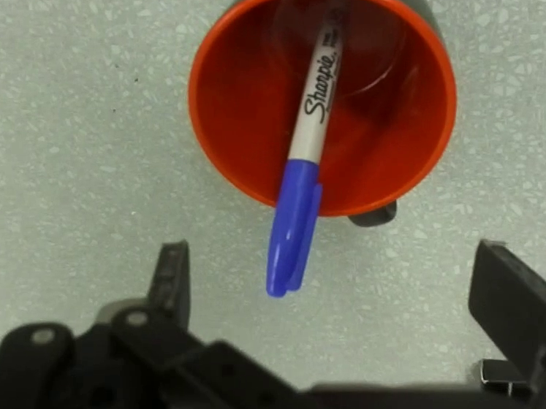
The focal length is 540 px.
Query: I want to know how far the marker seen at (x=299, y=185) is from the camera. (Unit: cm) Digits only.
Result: 19.8
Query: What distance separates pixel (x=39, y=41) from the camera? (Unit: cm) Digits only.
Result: 27.9
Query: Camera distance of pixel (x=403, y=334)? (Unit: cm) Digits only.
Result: 36.8
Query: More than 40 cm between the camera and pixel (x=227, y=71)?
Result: no
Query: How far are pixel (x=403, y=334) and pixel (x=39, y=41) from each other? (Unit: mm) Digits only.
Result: 289
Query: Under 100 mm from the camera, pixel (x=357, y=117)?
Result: no
